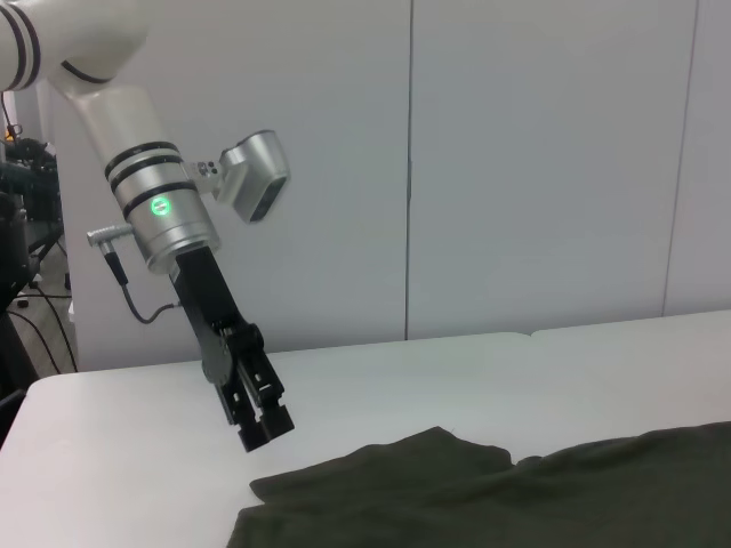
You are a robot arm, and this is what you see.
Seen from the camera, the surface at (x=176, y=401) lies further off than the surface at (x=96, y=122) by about 23.8 cm.
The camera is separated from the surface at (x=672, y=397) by 71.4 cm.
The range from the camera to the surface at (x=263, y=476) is 57.5 cm.
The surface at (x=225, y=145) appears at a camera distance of 79.0 cm.
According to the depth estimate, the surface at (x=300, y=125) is 80.1 cm from the camera.
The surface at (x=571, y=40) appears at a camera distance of 86.5 cm.
